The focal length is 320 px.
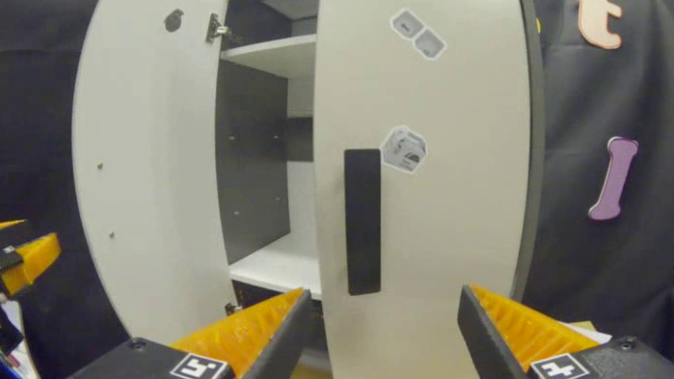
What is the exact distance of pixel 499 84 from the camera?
0.30 meters

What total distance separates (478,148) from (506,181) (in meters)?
0.06

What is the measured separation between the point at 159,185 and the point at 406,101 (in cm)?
36.3

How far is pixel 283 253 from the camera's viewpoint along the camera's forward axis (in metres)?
0.65

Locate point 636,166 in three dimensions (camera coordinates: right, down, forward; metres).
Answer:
(0.907, -0.063, 0.608)

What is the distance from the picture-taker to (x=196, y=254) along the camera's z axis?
0.48 metres

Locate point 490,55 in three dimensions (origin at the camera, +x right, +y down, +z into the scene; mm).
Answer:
(172, -175, 292)

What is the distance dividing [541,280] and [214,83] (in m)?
1.09

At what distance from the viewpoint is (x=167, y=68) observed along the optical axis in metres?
0.37

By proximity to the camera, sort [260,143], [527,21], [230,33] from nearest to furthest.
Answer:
1. [527,21]
2. [230,33]
3. [260,143]

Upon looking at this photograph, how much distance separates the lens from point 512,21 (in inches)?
10.93

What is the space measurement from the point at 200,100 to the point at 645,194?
1.21 m

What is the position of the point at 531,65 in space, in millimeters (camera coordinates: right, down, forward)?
(226, -167, 285)

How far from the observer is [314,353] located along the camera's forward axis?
59.5 cm

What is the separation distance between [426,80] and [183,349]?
331 millimetres

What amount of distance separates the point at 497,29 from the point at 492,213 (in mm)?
253

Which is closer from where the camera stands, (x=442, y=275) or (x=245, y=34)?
(x=442, y=275)

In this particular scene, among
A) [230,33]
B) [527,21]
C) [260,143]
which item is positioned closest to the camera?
[527,21]

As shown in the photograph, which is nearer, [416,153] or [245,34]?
[416,153]

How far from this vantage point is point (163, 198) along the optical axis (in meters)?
0.41

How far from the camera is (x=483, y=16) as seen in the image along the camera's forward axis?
11.18 inches

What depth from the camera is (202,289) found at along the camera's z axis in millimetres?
491
